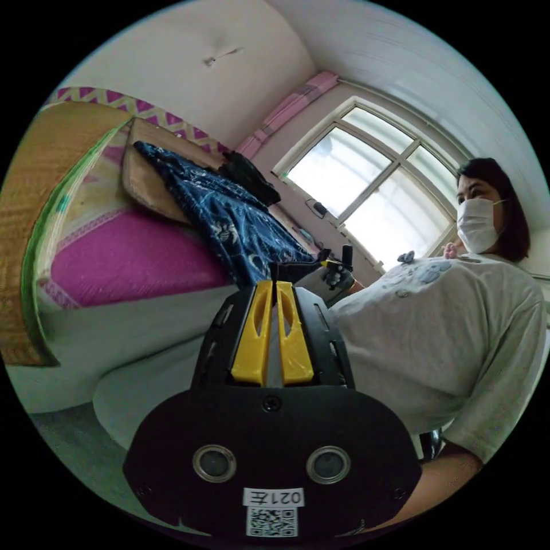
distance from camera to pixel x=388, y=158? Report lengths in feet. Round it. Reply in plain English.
The camera is 5 feet from pixel x=388, y=158.

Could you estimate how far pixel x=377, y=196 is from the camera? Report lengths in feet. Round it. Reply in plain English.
6 feet, roughly.

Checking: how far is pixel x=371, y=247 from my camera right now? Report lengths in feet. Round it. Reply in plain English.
6 feet, roughly.

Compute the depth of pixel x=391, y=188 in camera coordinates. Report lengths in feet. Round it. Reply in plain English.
Somewhere near 6 feet.

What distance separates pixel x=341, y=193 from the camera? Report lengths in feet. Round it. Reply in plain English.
Roughly 7 feet.

